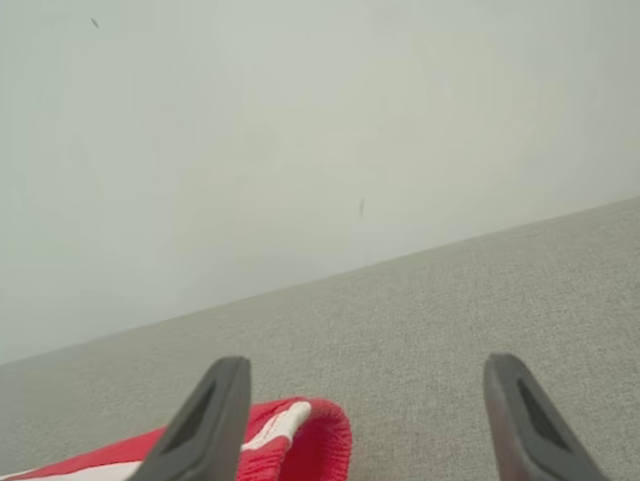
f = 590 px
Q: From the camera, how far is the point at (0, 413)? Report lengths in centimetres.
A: about 43.2 centimetres
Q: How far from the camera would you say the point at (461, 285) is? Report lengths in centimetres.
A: about 35.7 centimetres
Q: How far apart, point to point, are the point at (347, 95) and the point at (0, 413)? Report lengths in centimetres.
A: about 39.3 centimetres
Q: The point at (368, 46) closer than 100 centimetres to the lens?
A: yes
